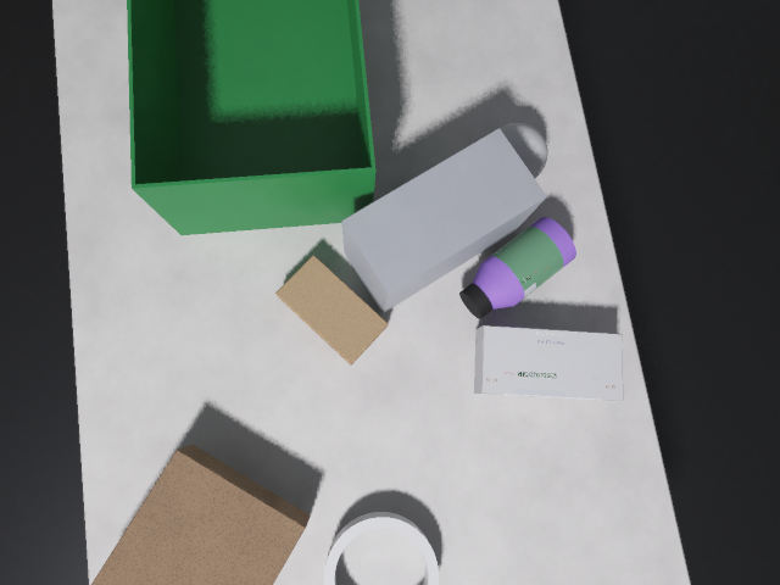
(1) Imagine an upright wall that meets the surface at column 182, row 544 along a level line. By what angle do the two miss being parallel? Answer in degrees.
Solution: 90
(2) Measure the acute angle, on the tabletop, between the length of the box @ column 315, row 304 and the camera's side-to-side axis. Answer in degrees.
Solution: 43
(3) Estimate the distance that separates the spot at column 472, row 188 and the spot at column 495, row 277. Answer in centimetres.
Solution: 8.5
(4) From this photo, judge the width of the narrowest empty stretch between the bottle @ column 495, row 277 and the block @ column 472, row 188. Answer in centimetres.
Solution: 0.6
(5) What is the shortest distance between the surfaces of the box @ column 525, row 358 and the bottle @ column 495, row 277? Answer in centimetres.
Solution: 0.7
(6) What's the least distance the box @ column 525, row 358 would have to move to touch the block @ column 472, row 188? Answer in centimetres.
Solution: 5.8
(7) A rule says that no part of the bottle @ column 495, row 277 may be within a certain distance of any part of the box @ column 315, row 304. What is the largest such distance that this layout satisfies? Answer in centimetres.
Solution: 6.9
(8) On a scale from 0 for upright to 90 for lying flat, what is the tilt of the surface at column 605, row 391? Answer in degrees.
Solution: 90
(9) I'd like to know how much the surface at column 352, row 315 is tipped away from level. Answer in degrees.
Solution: 0
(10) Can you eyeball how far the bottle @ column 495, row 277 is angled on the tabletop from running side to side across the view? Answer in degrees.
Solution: 38
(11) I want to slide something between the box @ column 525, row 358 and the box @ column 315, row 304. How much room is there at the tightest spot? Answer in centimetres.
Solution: 8.1
